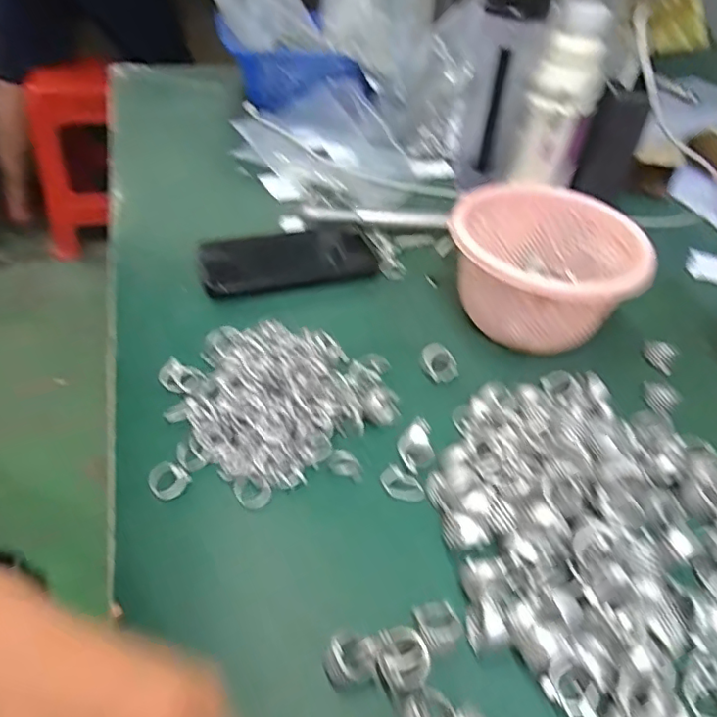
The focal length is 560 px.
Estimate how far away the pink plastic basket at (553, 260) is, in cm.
45.1
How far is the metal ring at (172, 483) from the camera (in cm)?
34.1
